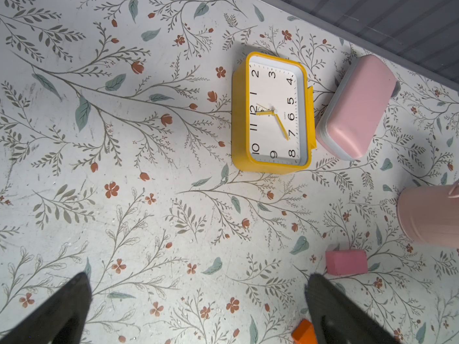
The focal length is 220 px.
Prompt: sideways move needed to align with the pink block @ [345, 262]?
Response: Around 0.204 m to the right.

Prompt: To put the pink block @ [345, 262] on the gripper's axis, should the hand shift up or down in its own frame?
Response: You'd move down.

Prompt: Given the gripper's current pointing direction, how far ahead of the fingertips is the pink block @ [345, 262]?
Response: 0.150 m forward.

